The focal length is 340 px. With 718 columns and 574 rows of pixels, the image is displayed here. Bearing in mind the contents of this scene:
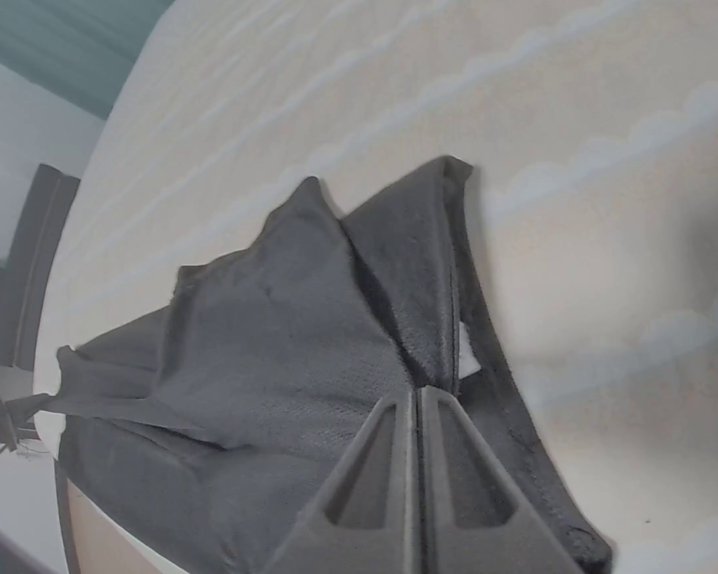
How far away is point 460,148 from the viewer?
0.489ft

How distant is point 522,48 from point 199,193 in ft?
0.929

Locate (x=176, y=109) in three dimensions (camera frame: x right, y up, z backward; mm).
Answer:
(-266, 235, -414)

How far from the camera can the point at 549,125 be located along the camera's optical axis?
4.88 inches

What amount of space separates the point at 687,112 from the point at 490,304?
117 millimetres

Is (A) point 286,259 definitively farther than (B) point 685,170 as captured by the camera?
Yes

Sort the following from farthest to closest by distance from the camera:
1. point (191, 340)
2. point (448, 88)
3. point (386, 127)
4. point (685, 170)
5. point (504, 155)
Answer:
point (191, 340) → point (386, 127) → point (448, 88) → point (504, 155) → point (685, 170)

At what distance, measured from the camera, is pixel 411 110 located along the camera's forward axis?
171 millimetres

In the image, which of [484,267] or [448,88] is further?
[448,88]

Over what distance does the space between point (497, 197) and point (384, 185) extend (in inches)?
2.42

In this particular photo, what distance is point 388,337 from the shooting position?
0.135 meters

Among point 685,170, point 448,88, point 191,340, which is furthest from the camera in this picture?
point 191,340

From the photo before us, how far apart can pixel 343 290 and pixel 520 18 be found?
17.6 cm

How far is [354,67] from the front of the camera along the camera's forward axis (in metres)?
0.208

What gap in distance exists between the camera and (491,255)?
13.3 cm

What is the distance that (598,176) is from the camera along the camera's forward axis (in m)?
0.110

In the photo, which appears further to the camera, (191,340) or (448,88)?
(191,340)

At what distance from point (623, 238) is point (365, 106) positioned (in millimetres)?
162

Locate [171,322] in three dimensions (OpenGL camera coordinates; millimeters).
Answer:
(-128, -27, -226)

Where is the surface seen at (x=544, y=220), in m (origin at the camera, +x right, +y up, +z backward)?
(0.074, 0.025, -0.122)

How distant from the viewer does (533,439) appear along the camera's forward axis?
113 mm

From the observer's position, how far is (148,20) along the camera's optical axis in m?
1.290

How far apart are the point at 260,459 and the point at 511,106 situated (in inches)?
8.58
